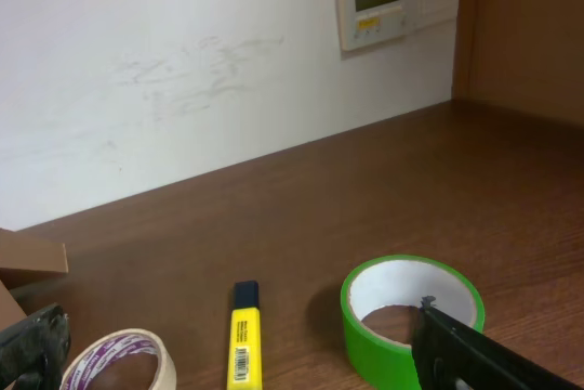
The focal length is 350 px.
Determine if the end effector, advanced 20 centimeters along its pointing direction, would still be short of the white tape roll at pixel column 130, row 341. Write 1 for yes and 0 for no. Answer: 0
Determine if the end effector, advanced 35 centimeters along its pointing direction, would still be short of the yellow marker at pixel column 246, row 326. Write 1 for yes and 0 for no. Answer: 0
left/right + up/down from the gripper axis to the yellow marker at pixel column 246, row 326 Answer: 0.3 centimeters right; 15.0 centimeters down
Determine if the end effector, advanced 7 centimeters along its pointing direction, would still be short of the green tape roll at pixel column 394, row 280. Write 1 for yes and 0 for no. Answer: 1
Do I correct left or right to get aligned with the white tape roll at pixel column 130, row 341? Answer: left
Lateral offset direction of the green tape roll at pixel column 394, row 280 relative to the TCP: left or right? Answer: right
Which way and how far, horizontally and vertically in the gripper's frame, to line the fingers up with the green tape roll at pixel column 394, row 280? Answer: 12.1 centimeters right; 10.7 centimeters down
